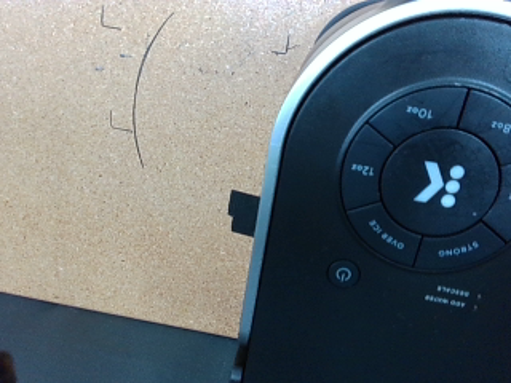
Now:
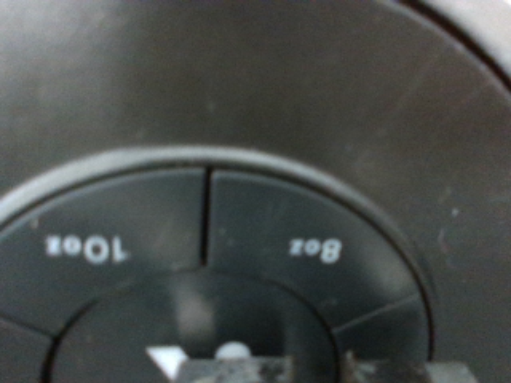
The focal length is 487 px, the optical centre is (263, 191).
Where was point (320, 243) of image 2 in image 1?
[503, 124]
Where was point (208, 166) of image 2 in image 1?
[469, 87]
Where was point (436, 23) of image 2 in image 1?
out of view
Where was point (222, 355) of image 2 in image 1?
[453, 171]
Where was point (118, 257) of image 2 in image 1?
[429, 117]
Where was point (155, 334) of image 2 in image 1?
[430, 154]
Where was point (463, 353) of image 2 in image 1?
out of view
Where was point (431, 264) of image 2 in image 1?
out of view
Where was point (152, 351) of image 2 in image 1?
[426, 163]
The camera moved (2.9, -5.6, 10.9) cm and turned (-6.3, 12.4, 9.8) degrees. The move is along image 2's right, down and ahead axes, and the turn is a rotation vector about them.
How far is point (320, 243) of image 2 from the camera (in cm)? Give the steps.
Same point in image 1: (503, 124)
Lens distortion: small
Without the rotation = (503, 124) rotated by (6.3, -12.4, -9.8) degrees = (369, 46)
Disparity in y = 46 - 243 = -197 px
Pixels from centre = 46 - 191 = -145 px
Depth = (focal length × move down - pixels from centre × move ahead) / disparity = (487 × (-5.6) - (-145) × 10.9) / (-197) = (-2727.2 - (-1580.5)) / (-197) = -1146.7 / (-197) = 5.8 cm
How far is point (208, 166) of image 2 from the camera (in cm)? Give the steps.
Same point in image 1: (469, 87)
Lens distortion: small
Without the rotation = (469, 87) rotated by (6.3, -12.4, -9.8) degrees = (334, 13)
Disparity in y = 13 - 166 = -153 px
Pixels from centre = 13 - 191 = -178 px
Depth = (focal length × move down - pixels from centre × move ahead) / disparity = (487 × (-5.6) - (-178) × 10.9) / (-153) = (-2727.2 - (-1940.2)) / (-153) = -787 / (-153) = 5.1 cm
